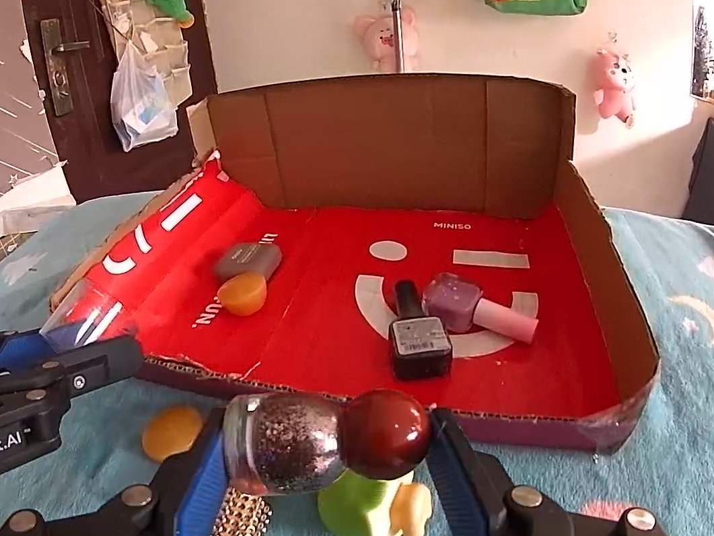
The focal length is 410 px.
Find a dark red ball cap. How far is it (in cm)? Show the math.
Location: (386, 432)
Edges: (338, 434), (432, 434)
Apparent size = 432 − 338 = 94 px
Actual size ≈ 2.5 cm
Distance = focal length × actual size ÷ apparent size = 410 × 2.5 ÷ 94 = 10.9 cm
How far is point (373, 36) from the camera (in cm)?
107.3
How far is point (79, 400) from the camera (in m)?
0.25
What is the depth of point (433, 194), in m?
0.38
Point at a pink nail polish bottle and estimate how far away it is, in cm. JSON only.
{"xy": [457, 302], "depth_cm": 25.5}
